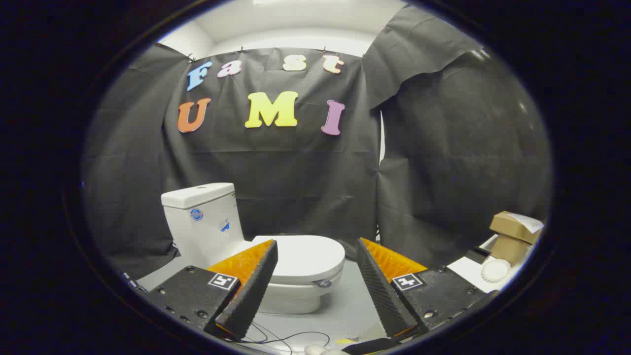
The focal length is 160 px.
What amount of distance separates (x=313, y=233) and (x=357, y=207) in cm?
44.9

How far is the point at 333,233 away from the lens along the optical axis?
4.209ft

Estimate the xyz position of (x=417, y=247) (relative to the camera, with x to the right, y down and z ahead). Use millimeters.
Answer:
(525, 419, 656)

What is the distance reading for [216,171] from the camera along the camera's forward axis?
104.1cm

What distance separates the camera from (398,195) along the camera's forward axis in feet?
2.958

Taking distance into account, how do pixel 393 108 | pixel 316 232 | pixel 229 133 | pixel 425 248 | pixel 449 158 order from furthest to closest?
pixel 316 232 > pixel 229 133 > pixel 393 108 > pixel 425 248 > pixel 449 158

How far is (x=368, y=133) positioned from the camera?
1086 mm

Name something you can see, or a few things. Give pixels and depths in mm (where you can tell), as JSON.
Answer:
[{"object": "brown cardboard box", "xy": [512, 229]}, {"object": "white toilet", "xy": [207, 222], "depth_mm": 424}, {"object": "grey floor", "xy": [345, 305]}]

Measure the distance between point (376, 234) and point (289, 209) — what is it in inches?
29.16

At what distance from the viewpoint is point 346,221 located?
1.248m

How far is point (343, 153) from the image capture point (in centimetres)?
119.2

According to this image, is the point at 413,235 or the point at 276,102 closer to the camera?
the point at 413,235

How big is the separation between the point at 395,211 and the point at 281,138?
970 mm

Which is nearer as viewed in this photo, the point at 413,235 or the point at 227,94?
the point at 413,235

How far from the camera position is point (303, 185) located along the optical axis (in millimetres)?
1211

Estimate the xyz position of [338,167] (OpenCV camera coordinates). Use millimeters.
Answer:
(145, -105, 1215)

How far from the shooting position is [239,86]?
36.95 inches

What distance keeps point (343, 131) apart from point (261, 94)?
2.379ft
